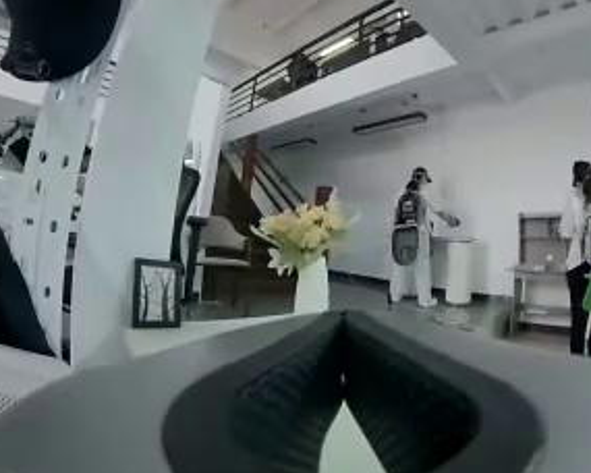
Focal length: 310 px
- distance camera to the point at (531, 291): 292.4 centimeters
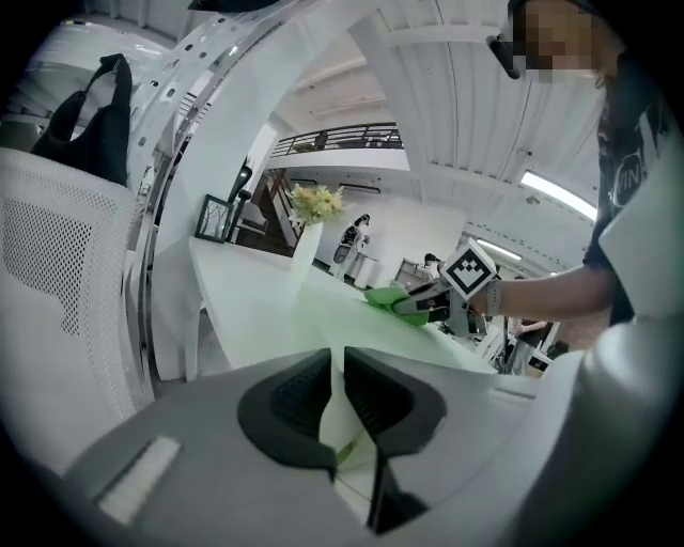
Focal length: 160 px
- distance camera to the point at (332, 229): 432.7 centimeters
